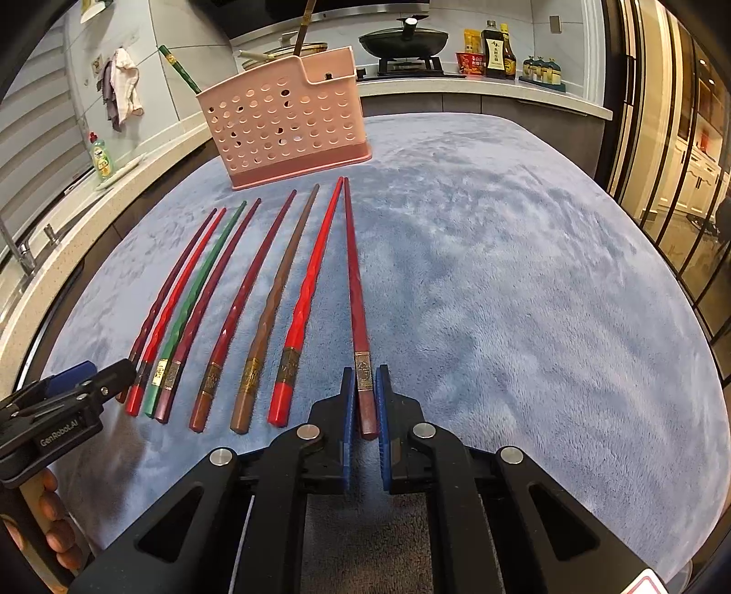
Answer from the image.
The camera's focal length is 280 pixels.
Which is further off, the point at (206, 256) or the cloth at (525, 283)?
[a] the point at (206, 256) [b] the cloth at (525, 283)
a

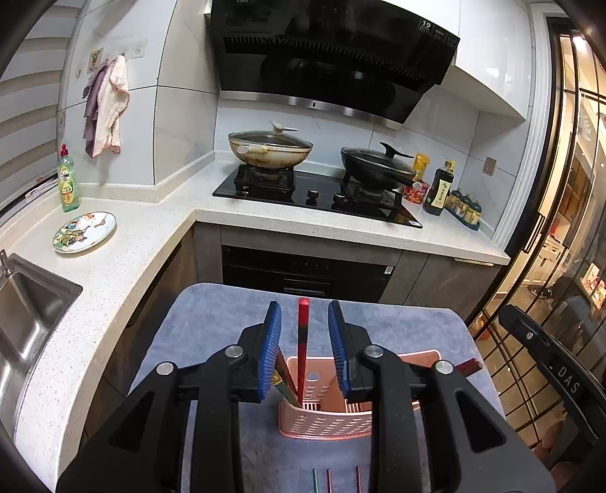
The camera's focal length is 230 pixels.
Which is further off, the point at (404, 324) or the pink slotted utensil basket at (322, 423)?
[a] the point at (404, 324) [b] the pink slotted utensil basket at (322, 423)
a

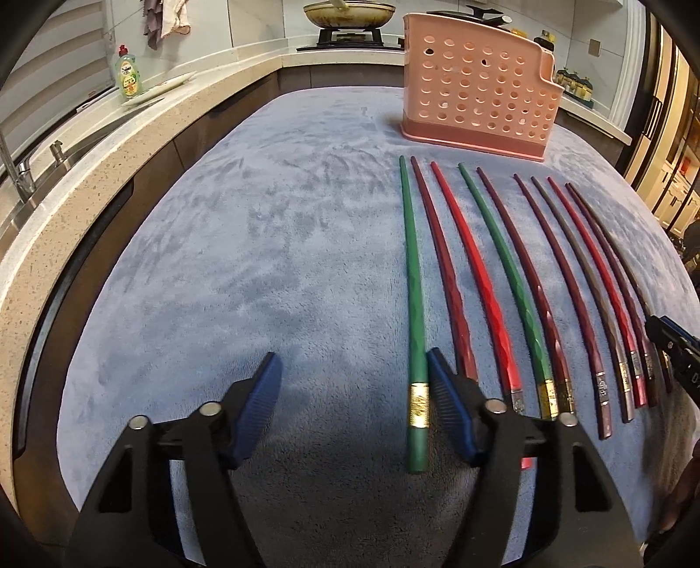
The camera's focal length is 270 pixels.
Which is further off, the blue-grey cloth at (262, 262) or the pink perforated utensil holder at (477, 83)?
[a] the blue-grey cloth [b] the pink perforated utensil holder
b

